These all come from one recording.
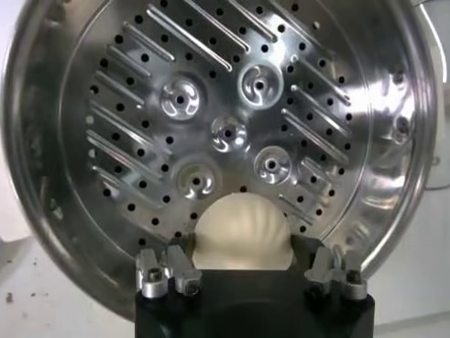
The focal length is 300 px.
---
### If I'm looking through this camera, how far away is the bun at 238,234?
23 centimeters

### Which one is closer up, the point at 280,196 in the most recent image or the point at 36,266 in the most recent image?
the point at 280,196 in the most recent image

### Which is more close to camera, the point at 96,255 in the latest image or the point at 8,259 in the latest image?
the point at 96,255 in the latest image

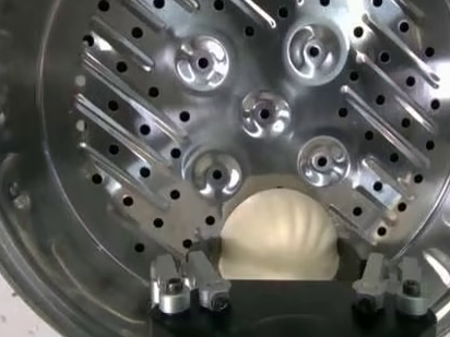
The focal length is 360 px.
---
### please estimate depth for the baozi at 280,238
23 centimeters

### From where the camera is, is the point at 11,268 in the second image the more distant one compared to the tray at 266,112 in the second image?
no

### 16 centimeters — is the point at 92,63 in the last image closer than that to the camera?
no

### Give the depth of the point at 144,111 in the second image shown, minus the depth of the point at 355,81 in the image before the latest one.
-4 centimeters

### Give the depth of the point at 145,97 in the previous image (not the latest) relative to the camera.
26 centimeters

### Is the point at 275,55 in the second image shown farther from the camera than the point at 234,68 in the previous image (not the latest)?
no

